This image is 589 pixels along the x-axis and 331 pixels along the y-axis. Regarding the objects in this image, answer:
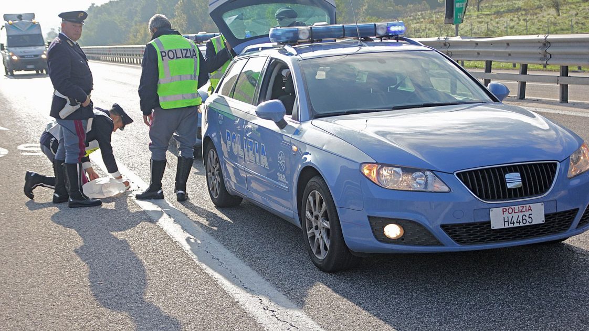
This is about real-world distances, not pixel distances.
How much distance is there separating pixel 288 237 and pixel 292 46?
5.12 ft

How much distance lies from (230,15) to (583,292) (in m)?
6.78

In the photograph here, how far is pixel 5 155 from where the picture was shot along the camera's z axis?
456 inches

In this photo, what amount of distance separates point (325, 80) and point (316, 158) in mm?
978

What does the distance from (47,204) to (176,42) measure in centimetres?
212

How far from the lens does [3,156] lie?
11492mm

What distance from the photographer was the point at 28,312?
469 centimetres

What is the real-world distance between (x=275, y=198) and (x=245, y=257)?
1.78 ft

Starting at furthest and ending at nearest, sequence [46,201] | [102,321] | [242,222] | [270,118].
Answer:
[46,201] > [242,222] > [270,118] > [102,321]

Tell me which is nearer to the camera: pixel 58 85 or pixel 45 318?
pixel 45 318

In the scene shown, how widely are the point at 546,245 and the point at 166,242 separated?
9.35 ft

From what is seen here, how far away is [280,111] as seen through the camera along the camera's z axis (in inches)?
222

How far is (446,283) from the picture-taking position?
189 inches

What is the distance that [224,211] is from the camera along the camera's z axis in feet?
24.2

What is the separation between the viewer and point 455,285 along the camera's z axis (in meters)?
4.73

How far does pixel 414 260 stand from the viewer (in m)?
5.34

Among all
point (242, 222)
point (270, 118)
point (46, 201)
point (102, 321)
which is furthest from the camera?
point (46, 201)

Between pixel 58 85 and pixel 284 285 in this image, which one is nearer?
pixel 284 285

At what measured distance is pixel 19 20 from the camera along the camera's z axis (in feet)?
139

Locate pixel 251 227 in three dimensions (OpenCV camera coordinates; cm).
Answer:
(-36, 52, 666)

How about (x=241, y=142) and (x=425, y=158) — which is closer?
(x=425, y=158)

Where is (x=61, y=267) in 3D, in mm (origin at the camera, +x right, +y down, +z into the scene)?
(-1656, 724, 5668)

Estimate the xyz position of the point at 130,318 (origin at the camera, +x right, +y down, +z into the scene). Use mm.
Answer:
(-921, 860, 4473)
